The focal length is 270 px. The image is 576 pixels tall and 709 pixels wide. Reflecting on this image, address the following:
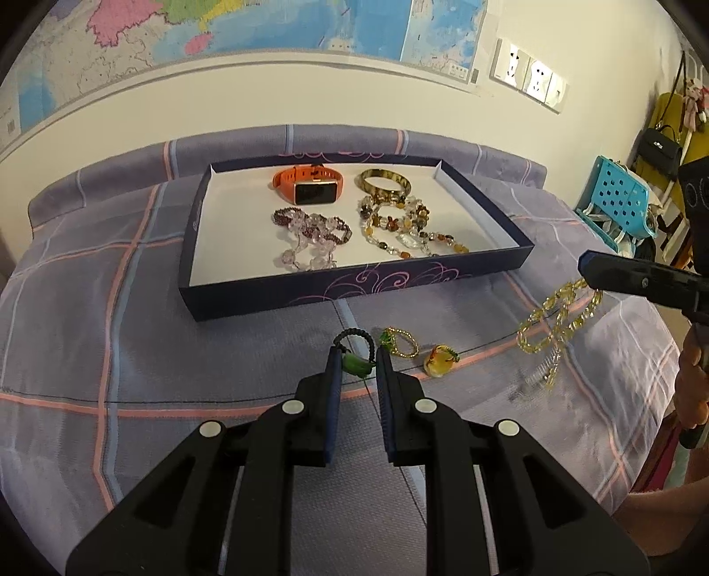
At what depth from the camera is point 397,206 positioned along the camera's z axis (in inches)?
10.84

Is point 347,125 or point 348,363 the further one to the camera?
point 347,125

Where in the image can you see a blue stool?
[621, 195]

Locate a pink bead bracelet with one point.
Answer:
(310, 239)

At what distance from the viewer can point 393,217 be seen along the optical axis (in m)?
0.261

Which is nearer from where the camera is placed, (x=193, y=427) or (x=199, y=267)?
(x=193, y=427)

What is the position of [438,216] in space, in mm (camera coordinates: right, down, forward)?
(88, -75, 279)

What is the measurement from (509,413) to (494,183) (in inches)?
14.46

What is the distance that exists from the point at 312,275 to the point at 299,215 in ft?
0.323

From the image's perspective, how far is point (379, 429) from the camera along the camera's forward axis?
0.129 meters

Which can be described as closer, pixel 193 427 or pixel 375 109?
pixel 193 427

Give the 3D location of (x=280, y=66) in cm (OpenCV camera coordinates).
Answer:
(-9.8, -28.2, 25.6)

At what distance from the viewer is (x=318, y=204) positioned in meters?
0.257

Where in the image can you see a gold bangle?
[383,182]

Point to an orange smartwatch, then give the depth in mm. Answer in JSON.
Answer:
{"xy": [308, 186], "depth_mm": 240}

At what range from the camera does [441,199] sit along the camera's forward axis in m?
0.308

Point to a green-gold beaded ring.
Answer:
[399,341]

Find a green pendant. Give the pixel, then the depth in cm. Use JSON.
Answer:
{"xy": [357, 366], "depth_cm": 12.0}

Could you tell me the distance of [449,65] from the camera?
12.04 inches

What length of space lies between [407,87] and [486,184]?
194mm

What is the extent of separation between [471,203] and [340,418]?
280 mm

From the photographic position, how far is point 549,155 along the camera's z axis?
0.495 m

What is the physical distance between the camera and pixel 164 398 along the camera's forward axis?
114mm
